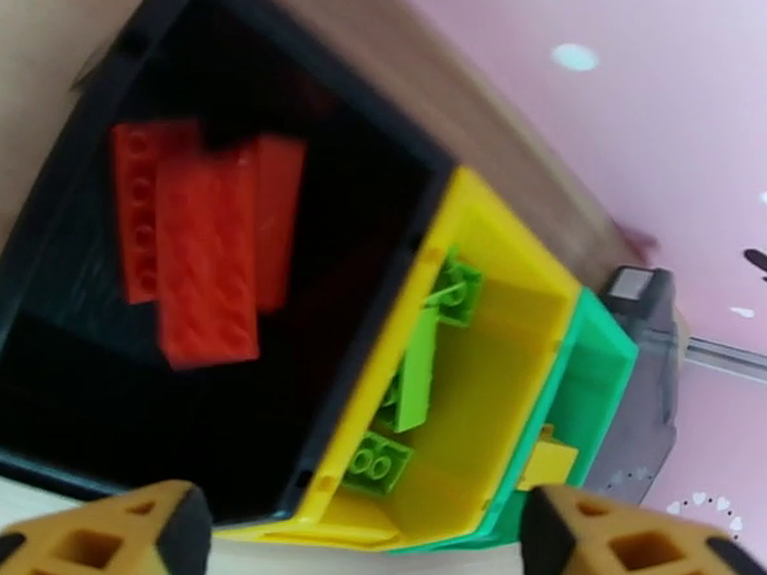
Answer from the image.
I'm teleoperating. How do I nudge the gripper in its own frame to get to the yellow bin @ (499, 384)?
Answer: 2.7 inches to the right / 4.0 inches down / 5.8 inches forward
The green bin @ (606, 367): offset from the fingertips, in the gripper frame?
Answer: 6.7 inches to the right / 5.9 inches down / 8.2 inches forward
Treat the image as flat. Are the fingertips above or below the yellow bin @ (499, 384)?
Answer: below
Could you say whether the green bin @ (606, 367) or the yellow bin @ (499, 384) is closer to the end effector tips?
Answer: the yellow bin
